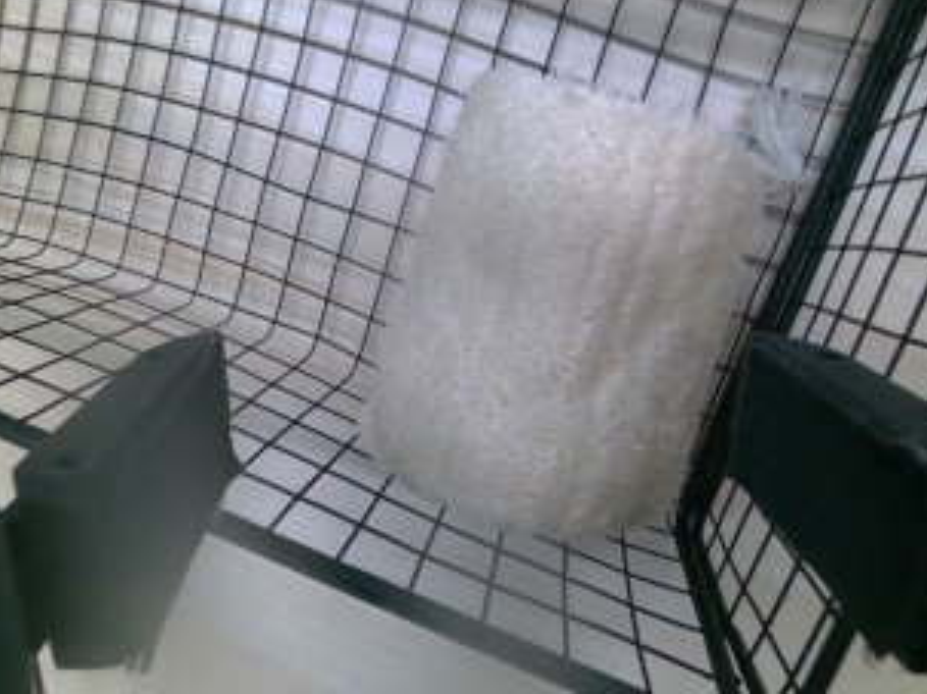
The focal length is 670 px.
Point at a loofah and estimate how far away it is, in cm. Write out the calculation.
Pixel: (484, 478)
Edge pixels: (491, 520), (645, 104)
Apparent span = √((645 - 491)² + (520 - 104)²) = 444 px
Physical span ≈ 7.4 cm
Distance from the camera = focal length × physical span / apparent span = 670 × 7.4 / 444 = 11.2 cm
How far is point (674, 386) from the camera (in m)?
0.118
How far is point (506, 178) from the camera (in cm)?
11.5
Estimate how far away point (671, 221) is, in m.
0.110
